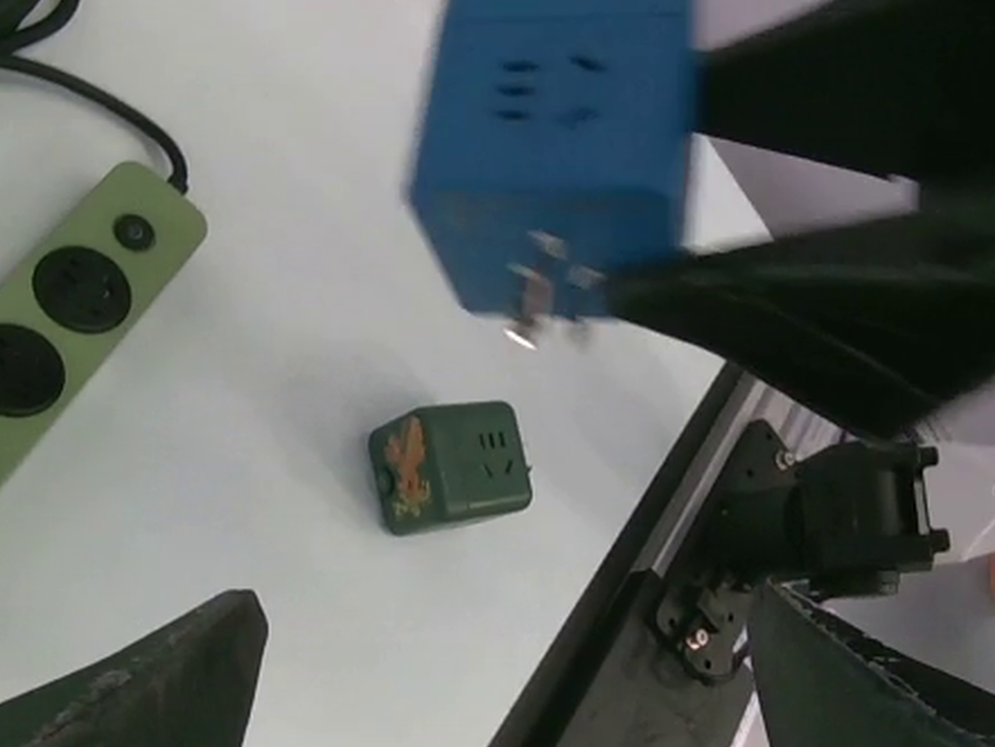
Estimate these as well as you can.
Suppose scene points in front of the lens get negative z values. Which object's z is the minimum of the two, the blue cube at pixel (551,170) or the dark green cube adapter?

the dark green cube adapter

Consider two claims. First: the blue cube at pixel (551,170) is farther from the lens than the dark green cube adapter. Second: the dark green cube adapter is farther from the lens than the blue cube at pixel (551,170). Which one is wrong, the second claim or the first claim?

the first claim

